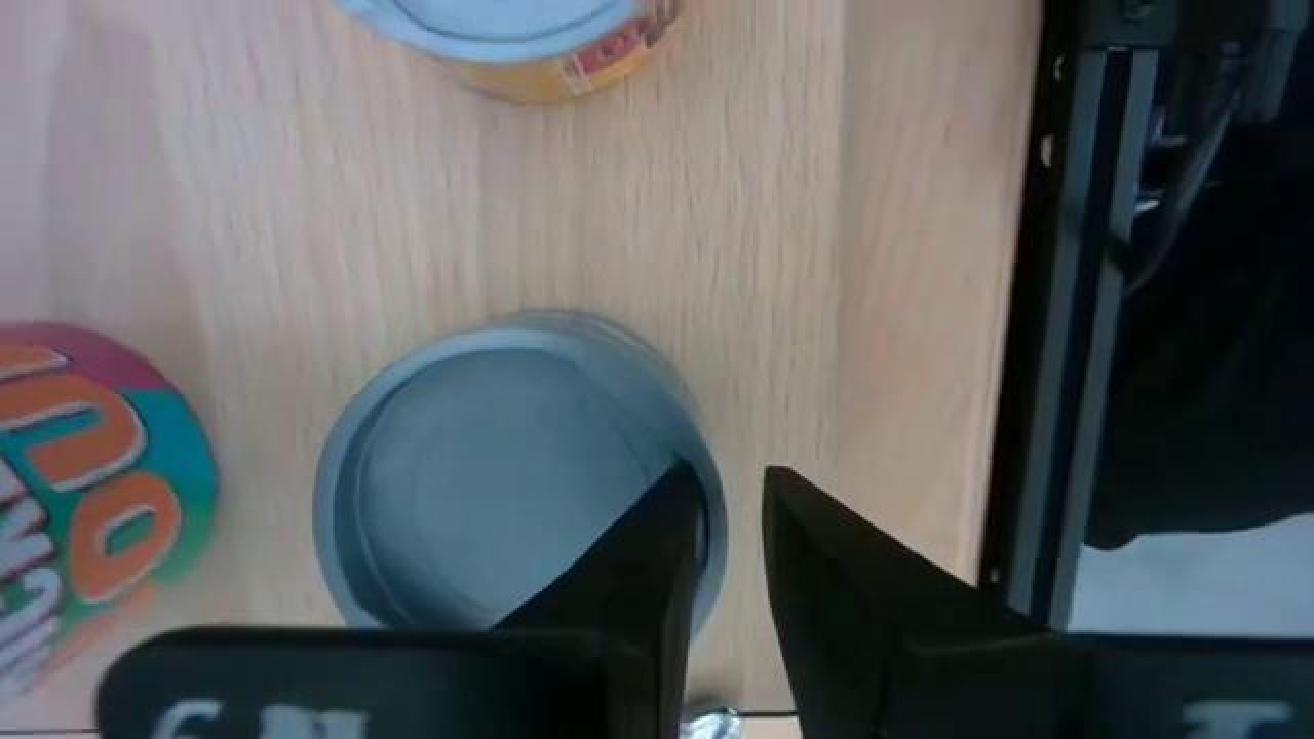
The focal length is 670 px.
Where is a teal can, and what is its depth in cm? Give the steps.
Position in the image: (516, 493)
Endpoints: (320, 460), (718, 482)
Span in the image = sqrt((718 - 320)**2 + (482 - 460)**2) = 399 px
Actual span ~ 7.1 cm
Depth = focal length * actual span / span in the image = 670 * 7.1 / 399 = 11.9 cm
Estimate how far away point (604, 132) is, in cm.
12.3
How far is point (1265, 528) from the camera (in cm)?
19.5
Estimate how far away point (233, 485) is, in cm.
13.5
